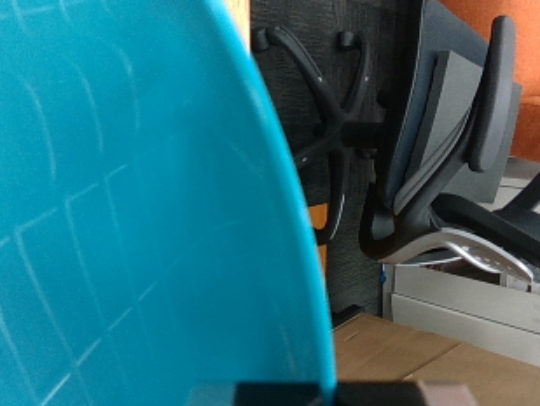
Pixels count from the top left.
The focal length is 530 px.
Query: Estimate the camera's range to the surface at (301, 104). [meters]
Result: roughly 1.47 meters
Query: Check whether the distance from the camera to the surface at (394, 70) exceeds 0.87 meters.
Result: yes
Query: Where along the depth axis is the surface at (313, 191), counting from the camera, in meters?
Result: roughly 1.56 meters
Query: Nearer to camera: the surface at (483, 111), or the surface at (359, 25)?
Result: the surface at (483, 111)
